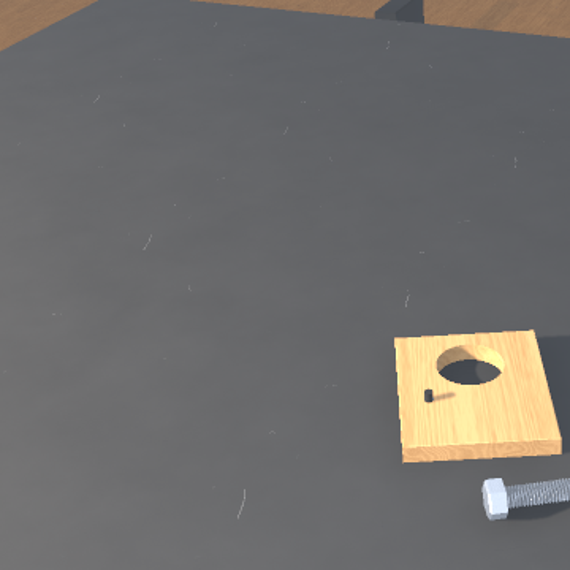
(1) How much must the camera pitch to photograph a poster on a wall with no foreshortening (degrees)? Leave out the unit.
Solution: 32
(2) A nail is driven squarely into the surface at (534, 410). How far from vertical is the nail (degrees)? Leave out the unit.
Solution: 0
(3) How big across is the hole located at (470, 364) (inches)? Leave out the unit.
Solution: 1.6
